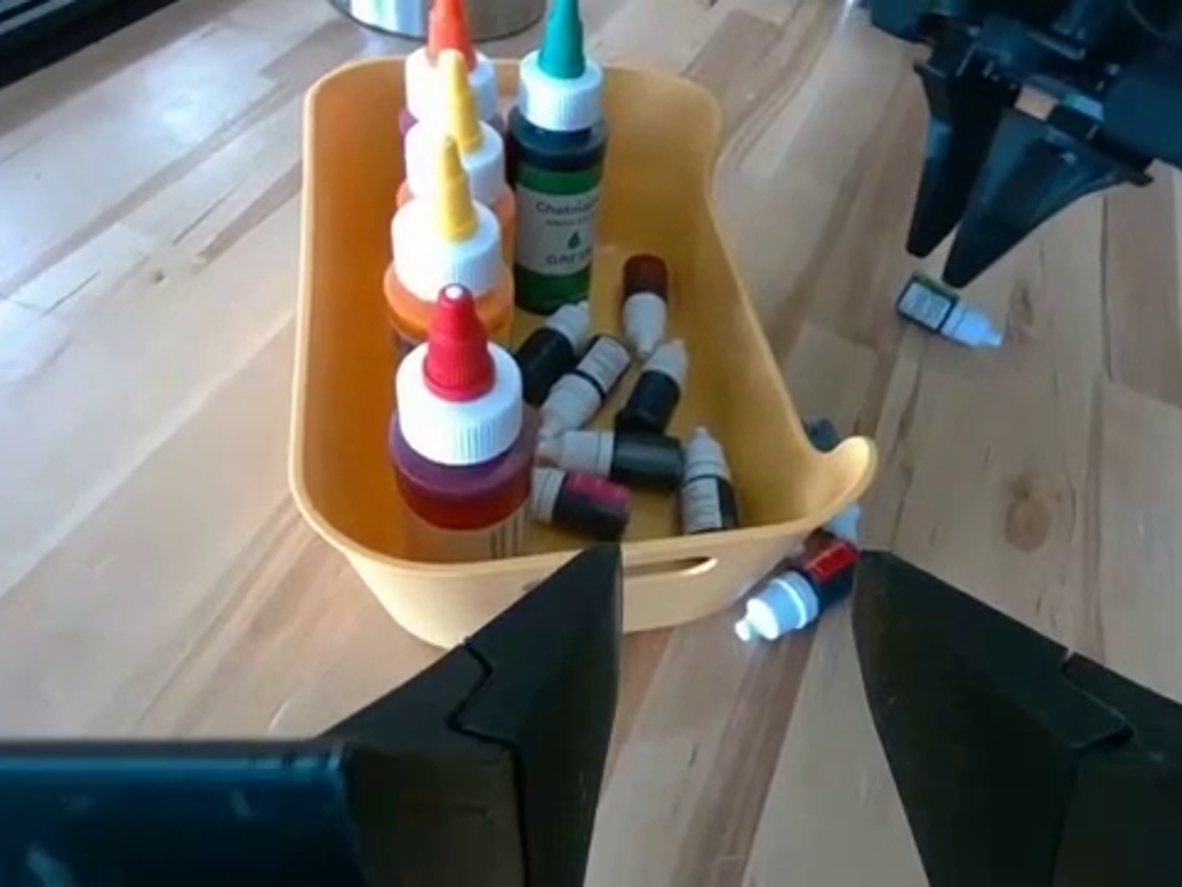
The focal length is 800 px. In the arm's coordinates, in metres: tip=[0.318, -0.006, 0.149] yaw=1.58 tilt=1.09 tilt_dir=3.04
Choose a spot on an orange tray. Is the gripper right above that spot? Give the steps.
Orange tray: pixel (799, 484)
Where the gripper would land: (607, 869)
Gap right in the picture ≈ 0.042 m
Gap up in the picture ≈ 0.089 m
Picture right, in the arm's axes = (cos(yaw), sin(yaw)) = (cos(1.58), sin(1.58)) = (-0.009, 1.000)
Picture up, in the arm's axes = (-sin(yaw), cos(yaw)) = (-1.000, -0.009)
Move = gap right × picture right + gap up × picture up = 0.042 × (-0.009, 1.000) + 0.089 × (-1.000, -0.009) = (-0.089, 0.041) m
New position = tip + move = (0.318, -0.006) + (-0.089, 0.041) = (0.229, 0.035) m
Length of the move = √((-0.089)² + 0.041²) = 0.098 m
Lined up (within 0.02 m)? 0.098 ≥ 0.02, so no
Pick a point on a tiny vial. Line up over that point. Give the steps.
Tiny vial: pixel (705, 508)
Where the gripper would land: (607, 869)
Gap right in the picture ≈ 0.021 m
Gap up in the picture ≈ 0.100 m
Picture right, in the arm's axes = (cos(yaw), sin(yaw)) = (cos(1.58), sin(1.58)) = (-0.009, 1.000)
Picture up, in the arm's axes = (-sin(yaw), cos(yaw)) = (-1.000, -0.009)
Move = gap right × picture right + gap up × picture up = 0.021 × (-0.009, 1.000) + 0.100 × (-1.000, -0.009) = (-0.100, 0.020) m
New position = tip + move = (0.318, -0.006) + (-0.100, 0.020) = (0.218, 0.014) m
Length of the move = √((-0.100)² + 0.020²) = 0.102 m
Lined up before moving (within 0.02 m)? 0.102 ≥ 0.02, so no
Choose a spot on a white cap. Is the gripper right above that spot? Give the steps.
White cap: pixel (557, 102)
Where the gripper would land: (607, 869)
Gap right in the picture ≈ -0.044 m
Gap up in the picture ≈ 0.187 m
Picture right, in the arm's axes = (cos(yaw), sin(yaw)) = (cos(1.58), sin(1.58)) = (-0.009, 1.000)
Picture up, in the arm's axes = (-sin(yaw), cos(yaw)) = (-1.000, -0.009)
Move = gap right × picture right + gap up × picture up = -0.044 × (-0.009, 1.000) + 0.187 × (-1.000, -0.009) = (-0.187, -0.046) m
New position = tip + move = (0.318, -0.006) + (-0.187, -0.046) = (0.131, -0.052) m
Length of the move = √((-0.187)² + (-0.046)²) = 0.193 m
Lined up (within 0.02 m)? 0.193 ≥ 0.02, so no
